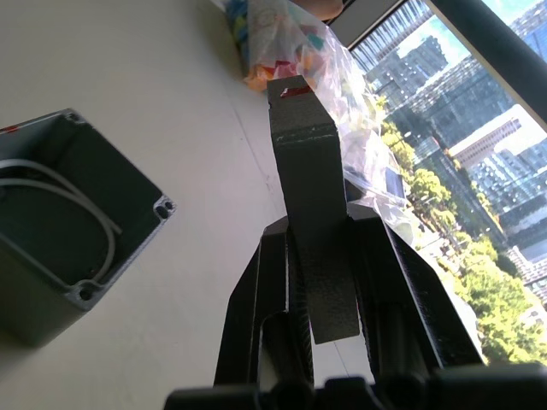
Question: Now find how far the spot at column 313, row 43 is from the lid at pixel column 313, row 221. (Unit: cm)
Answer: 48.1 centimetres.

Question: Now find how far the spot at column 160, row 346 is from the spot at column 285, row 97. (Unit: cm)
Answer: 13.6 centimetres.

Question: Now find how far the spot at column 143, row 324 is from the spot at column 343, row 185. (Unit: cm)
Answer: 13.3 centimetres.

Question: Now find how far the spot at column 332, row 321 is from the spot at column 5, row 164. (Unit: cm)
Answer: 15.0 centimetres.

